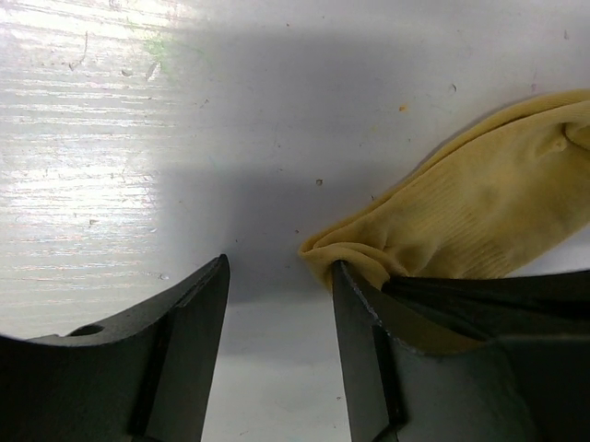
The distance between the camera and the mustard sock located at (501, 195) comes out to fifteen centimetres.
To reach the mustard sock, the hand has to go right.
